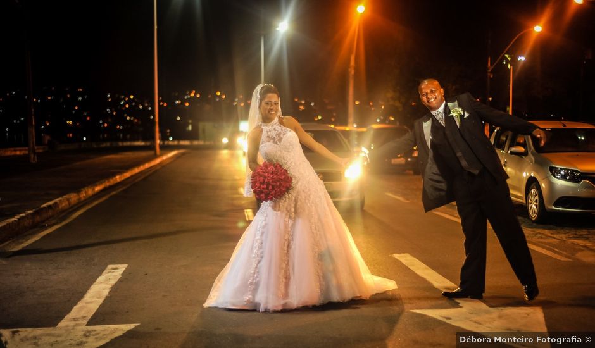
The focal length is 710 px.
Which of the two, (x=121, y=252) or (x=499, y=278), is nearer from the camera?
(x=499, y=278)

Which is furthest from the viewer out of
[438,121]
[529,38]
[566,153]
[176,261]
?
[529,38]

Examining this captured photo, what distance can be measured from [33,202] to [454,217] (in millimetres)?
8648

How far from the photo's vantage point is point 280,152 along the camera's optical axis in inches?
269

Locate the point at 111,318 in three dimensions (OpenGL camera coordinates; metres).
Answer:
(-1.59, -1.24, -6.05)

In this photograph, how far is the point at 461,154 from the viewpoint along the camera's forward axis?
20.8 ft

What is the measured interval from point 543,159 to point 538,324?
707 cm

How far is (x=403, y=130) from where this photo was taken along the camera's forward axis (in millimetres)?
27172

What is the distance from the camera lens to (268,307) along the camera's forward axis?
6.09 metres

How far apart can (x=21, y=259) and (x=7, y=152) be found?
1341 inches

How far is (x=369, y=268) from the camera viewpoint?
8.22 metres

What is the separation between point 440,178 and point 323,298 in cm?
156

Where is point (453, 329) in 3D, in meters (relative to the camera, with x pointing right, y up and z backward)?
(1.21, -1.21, -5.50)

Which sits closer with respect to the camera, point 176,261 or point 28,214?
point 176,261

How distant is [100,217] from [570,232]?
843 cm

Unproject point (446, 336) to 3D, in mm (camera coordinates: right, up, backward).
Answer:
(1118, -1223, -5309)

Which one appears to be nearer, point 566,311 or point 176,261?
point 566,311

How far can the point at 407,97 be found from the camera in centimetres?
4156

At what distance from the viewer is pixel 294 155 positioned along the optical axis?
685 cm

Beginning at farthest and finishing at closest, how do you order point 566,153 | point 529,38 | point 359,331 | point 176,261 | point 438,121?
point 529,38 → point 566,153 → point 176,261 → point 438,121 → point 359,331

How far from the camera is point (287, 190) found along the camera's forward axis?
6.65 meters

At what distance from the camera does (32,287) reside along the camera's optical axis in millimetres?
7434

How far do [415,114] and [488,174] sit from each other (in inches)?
1446
